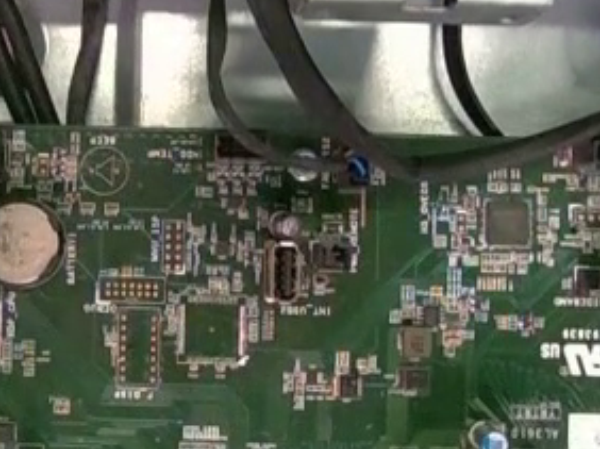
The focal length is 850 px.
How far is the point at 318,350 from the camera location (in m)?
0.216

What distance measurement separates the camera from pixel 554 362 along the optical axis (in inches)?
8.84

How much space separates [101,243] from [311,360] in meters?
0.060

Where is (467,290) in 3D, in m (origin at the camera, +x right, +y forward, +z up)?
(0.041, 0.222, -0.017)

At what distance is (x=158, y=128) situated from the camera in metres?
0.212

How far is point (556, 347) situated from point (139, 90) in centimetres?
12.6

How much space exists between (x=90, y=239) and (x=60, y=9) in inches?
2.63

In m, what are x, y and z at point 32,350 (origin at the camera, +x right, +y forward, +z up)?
(-0.067, 0.205, -0.032)

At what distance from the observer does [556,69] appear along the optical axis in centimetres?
24.1

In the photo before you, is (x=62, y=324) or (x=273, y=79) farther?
(x=273, y=79)

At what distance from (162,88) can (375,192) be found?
0.206ft

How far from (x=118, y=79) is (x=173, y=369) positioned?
0.079 metres

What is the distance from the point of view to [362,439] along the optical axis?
0.711ft

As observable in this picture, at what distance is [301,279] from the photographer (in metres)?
0.214

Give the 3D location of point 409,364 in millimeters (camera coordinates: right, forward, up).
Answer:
(27, 219, -35)

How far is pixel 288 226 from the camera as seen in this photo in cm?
20.4

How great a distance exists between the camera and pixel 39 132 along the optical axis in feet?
0.680

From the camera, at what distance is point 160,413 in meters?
0.209
